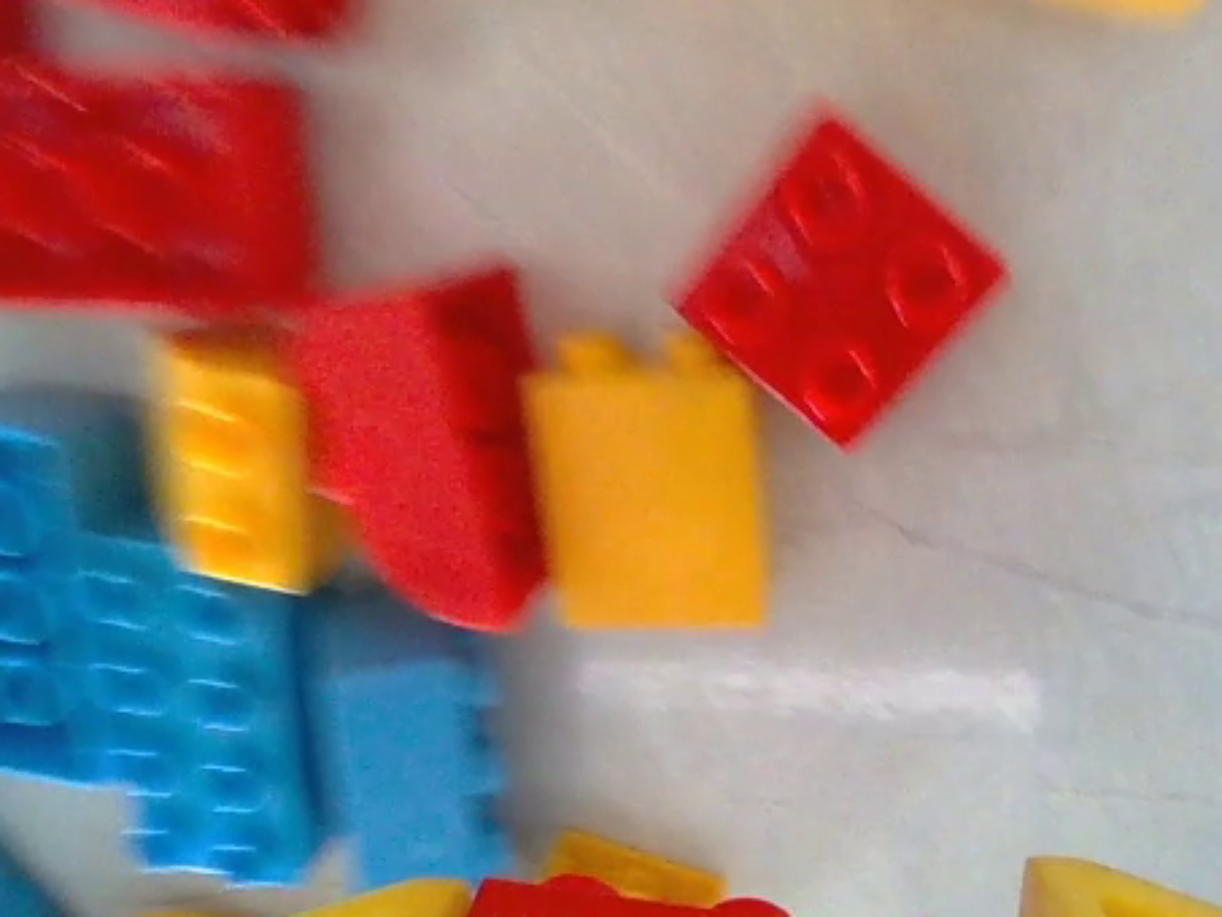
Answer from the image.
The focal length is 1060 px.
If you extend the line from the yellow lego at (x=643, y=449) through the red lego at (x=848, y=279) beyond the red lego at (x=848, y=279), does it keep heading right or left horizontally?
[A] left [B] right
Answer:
[B]
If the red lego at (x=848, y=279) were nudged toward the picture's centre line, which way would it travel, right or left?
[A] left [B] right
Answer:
[A]
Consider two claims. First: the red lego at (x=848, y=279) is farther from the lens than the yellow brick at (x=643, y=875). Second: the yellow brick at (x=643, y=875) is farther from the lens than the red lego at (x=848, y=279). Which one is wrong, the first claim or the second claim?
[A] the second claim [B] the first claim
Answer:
[B]
